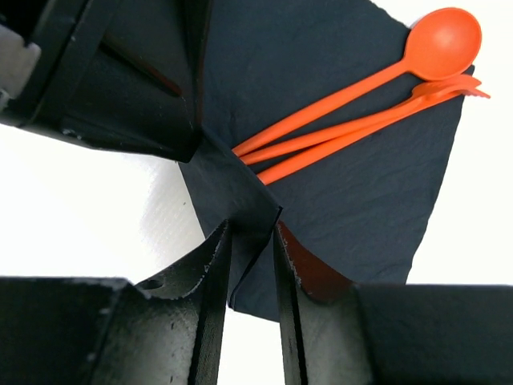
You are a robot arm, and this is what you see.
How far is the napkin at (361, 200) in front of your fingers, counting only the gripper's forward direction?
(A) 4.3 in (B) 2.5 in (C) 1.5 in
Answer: (C)
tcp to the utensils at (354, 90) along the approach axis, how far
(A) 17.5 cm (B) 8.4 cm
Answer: (B)
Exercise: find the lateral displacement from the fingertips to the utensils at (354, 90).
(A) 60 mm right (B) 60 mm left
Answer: (A)
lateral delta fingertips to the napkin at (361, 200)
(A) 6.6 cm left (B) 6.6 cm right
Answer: (B)
